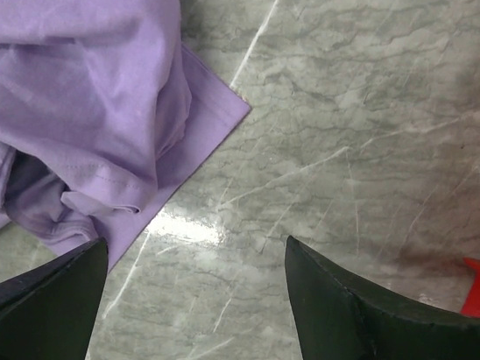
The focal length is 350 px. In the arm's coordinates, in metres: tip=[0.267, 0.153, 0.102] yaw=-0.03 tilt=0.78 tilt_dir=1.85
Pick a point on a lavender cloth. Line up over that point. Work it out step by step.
Lavender cloth: pixel (70, 111)
Going straight down, the gripper lands at: (239, 213)
Offset right in the picture ≈ -0.085 m
Offset up in the picture ≈ 0.064 m
Picture right, in the arm's axes = (cos(yaw), sin(yaw)) = (cos(-0.03), sin(-0.03)) = (1.000, -0.030)
Picture up, in the arm's axes = (-sin(yaw), cos(yaw)) = (0.030, 1.000)
Move = offset right · picture right + offset up · picture up = -0.085 · (1.000, -0.030) + 0.064 · (0.030, 1.000) = (-0.083, 0.067) m
New position = tip + move = (0.267, 0.153) + (-0.083, 0.067) = (0.184, 0.220) m
Length of the move = √((-0.083)² + 0.067²) = 0.107 m
Lined up before moving (within 0.02 m)? 0.107 ≥ 0.02, so no
